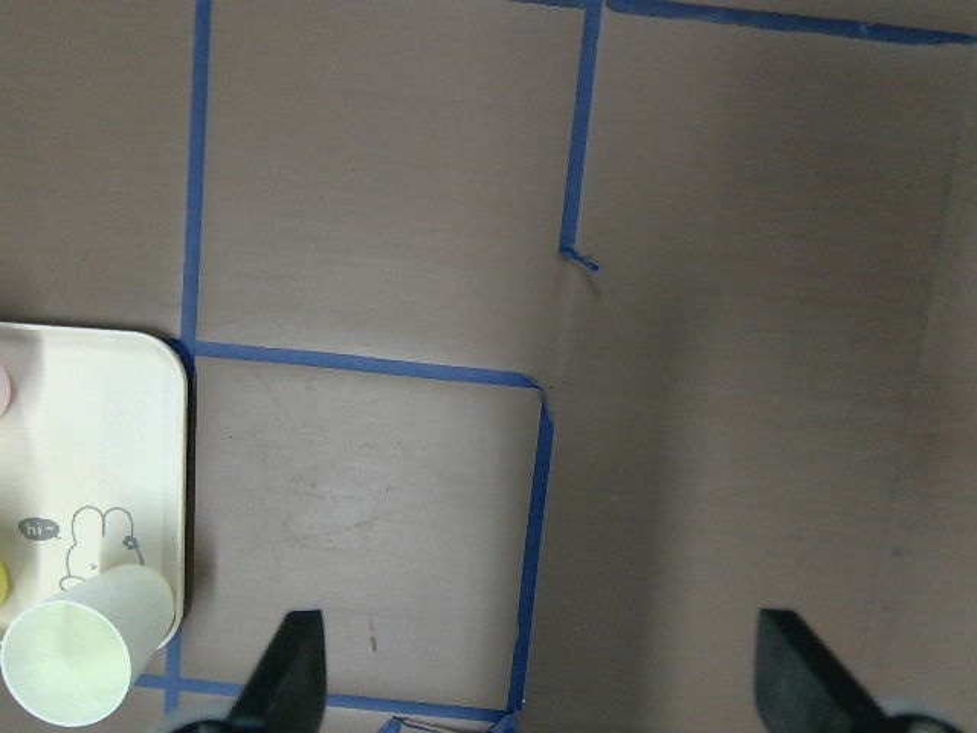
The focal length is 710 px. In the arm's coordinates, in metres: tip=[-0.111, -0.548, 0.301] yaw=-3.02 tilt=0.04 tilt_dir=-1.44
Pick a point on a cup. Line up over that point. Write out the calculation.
Cup: pixel (77, 649)
Where the gripper would land: (515, 421)
Offset right in the picture ≈ -0.290 m
Offset up in the picture ≈ -0.142 m
Picture right, in the arm's axes = (cos(yaw), sin(yaw)) = (cos(-3.02), sin(-3.02)) = (-0.993, -0.121)
Picture up, in the arm's axes = (-sin(yaw), cos(yaw)) = (0.121, -0.993)
Move = offset right × picture right + offset up × picture up = -0.290 × (-0.993, -0.121) + (-0.142) × (0.121, -0.993) = (0.271, 0.176) m
Target = tip + move = (-0.111, -0.548) + (0.271, 0.176) = (0.160, -0.372) m
Distance to move = √(0.271² + 0.176²) = 0.323 m
Already lined up (within 0.02 m)? 0.323 ≥ 0.02, so no
